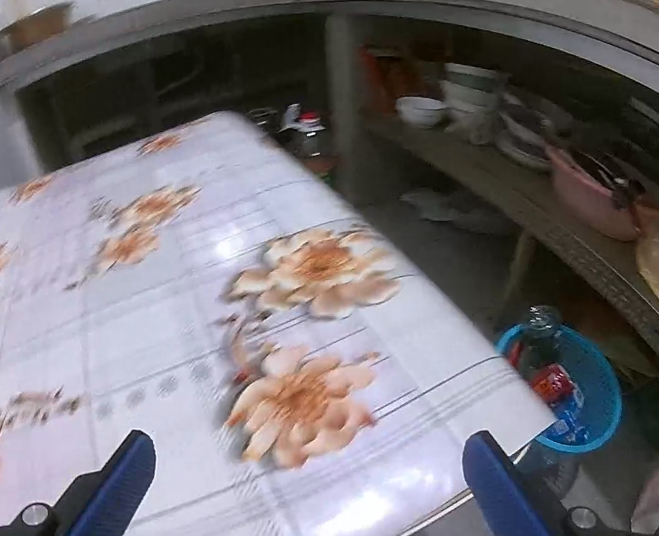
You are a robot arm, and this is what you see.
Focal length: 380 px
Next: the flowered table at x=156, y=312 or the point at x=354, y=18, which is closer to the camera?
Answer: flowered table at x=156, y=312
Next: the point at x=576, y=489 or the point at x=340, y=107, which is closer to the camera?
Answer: point at x=576, y=489
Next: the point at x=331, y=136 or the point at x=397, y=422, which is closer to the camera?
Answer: point at x=397, y=422
